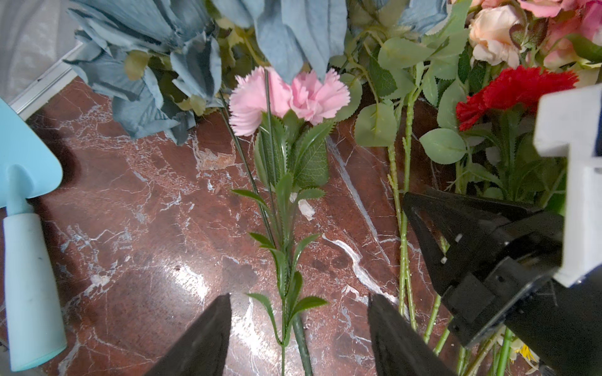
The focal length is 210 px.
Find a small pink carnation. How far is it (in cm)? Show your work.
Position in the image: (318, 101)
Edge pixels: (294, 112), (339, 77)
Apparent size = √((339 − 294)² + (112 − 77)²) = 57 px
Physical size ≈ 3.2 cm
Depth = focal length × physical size / apparent size = 210 × 3.2 / 57 = 11.8 cm
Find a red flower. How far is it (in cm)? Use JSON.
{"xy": [519, 85], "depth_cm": 16.0}
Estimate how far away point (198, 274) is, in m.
0.191
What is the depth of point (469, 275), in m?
0.122
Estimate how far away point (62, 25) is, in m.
0.211
